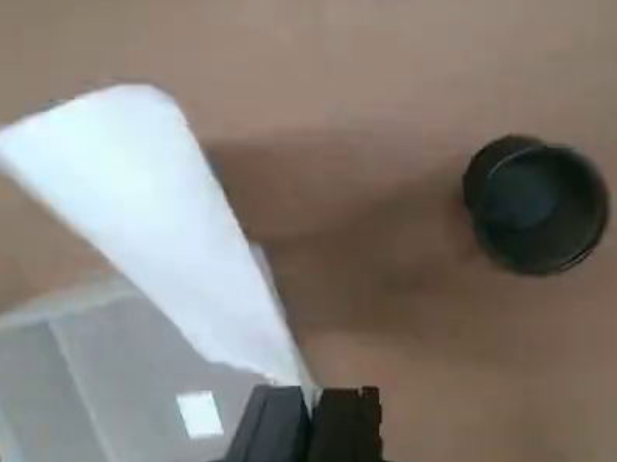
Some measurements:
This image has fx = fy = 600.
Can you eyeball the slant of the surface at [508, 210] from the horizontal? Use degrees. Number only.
2
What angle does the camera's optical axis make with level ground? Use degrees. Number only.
73
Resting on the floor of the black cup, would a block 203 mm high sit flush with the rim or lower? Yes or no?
no
